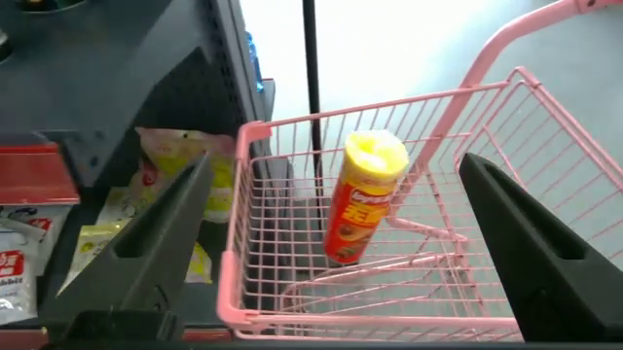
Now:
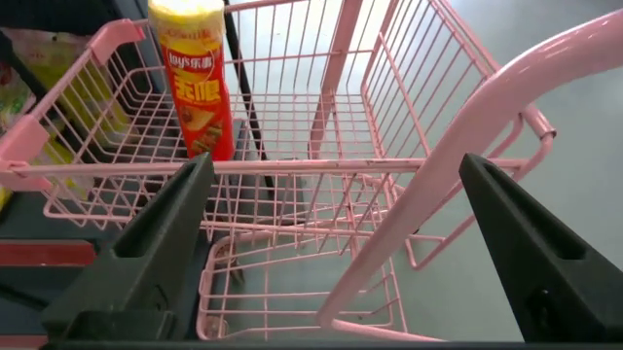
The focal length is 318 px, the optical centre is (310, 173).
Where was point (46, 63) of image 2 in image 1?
[172, 156]
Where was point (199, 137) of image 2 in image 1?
[349, 245]
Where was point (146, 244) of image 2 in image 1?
on the gripper
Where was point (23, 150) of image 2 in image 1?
[235, 286]
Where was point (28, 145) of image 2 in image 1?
[235, 279]
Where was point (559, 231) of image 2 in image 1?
on the gripper
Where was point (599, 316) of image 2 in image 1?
on the gripper
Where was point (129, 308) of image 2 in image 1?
on the gripper
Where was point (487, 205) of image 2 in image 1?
on the gripper
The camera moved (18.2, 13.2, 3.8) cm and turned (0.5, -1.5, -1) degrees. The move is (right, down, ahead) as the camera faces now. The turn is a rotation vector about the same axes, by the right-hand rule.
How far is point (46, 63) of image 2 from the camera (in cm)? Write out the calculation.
Same point in image 1: (172, 156)
Lens distortion: small
With the camera's turn undone = (172, 156) rotated by (-0.5, 1.5, 1) degrees = (182, 157)
Parallax in x = 182 - 46 = 136 px
Pixels from centre = 182 - 310 = -128 px
Depth = (focal length * move right - pixels from centre * move ahead) / parallax = (318 * 18.2 - (-128) * 3.8) / 136 = (5787.6 - (-486.4)) / 136 = 6274 / 136 = 46.1 cm
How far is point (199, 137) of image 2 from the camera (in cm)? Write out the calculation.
Same point in image 1: (349, 245)
Lens distortion: small
With the camera's turn undone = (349, 245) rotated by (-0.5, 1.5, 1) degrees = (356, 249)
Parallax in x = 356 - 199 = 157 px
Pixels from centre = 356 - 310 = 46 px
Depth = (focal length * move right - pixels from centre * move ahead) / parallax = (318 * 18.2 - 46 * 3.8) / 157 = (5787.6 - 174.8) / 157 = 5612.8 / 157 = 35.8 cm
